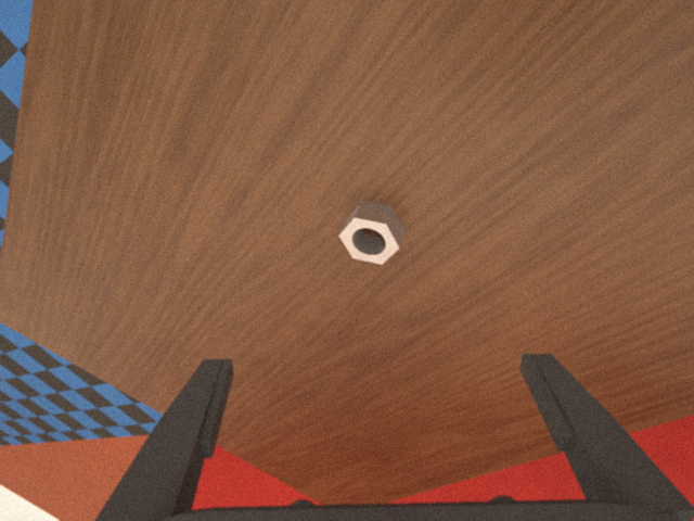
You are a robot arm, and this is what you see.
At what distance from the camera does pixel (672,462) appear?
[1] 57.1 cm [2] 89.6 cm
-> 1
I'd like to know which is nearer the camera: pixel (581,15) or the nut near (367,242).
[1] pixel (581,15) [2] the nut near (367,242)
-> 1
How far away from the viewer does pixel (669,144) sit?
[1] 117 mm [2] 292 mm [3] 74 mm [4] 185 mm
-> 4
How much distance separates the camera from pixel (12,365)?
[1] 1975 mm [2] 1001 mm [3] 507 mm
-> 3
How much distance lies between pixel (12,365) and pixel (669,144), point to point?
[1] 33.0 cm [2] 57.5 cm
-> 2
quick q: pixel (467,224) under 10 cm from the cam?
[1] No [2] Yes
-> 1
